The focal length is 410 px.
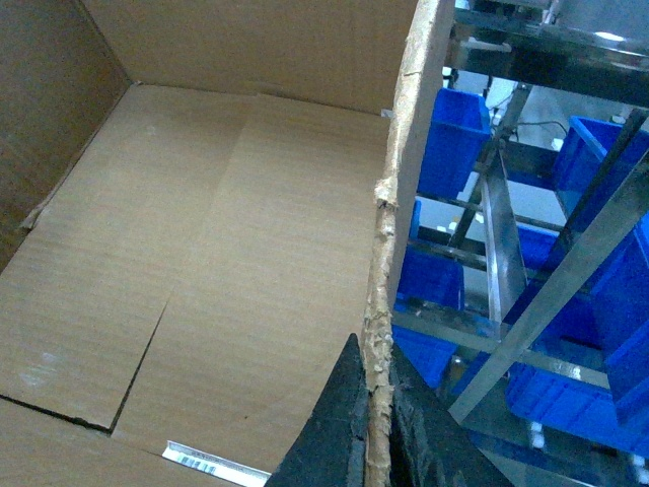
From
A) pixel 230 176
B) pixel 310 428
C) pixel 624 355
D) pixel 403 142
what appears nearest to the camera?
pixel 310 428

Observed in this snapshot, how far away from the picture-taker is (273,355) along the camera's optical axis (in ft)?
0.880

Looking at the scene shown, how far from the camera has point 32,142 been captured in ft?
1.027

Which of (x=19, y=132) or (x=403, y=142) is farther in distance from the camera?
(x=19, y=132)

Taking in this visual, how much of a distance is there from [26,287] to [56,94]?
0.505 feet

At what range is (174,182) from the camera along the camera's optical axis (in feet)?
1.102

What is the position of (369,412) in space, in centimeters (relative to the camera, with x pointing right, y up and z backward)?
(0.8, -3.3, -8.3)

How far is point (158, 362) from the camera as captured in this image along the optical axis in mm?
269

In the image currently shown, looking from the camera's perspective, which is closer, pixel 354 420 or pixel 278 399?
pixel 354 420

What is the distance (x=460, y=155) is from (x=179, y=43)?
2.348 ft

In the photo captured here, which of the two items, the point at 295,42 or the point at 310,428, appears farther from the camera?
the point at 295,42

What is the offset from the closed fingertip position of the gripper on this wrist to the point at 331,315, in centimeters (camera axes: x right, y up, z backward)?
(-0.8, -1.9, -17.6)

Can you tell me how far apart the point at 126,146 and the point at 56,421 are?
224mm

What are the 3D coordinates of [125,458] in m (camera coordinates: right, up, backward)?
(-0.113, -0.114, -0.225)

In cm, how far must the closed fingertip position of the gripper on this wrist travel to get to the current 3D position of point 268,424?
17.7

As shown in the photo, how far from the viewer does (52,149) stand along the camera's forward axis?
1.078 feet

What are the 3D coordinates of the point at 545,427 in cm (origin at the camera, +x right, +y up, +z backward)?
(51.5, -41.8, -96.6)

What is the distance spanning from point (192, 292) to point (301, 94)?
19.0 centimetres

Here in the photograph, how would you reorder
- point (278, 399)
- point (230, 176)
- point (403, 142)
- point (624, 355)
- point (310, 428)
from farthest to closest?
point (624, 355), point (230, 176), point (278, 399), point (403, 142), point (310, 428)

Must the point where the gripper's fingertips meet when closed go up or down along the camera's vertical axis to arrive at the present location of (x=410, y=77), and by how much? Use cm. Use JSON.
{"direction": "up", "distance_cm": 6.5}

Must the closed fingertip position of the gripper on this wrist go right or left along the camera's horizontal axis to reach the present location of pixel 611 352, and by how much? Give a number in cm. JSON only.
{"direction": "right", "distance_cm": 39.0}

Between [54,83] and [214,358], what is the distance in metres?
0.252

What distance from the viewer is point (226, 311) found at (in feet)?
0.926

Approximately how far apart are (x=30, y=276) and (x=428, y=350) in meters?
0.775

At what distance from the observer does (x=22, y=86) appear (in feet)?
0.976

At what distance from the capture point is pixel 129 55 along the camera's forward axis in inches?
14.23

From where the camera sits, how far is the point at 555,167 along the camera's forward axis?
110.3 centimetres
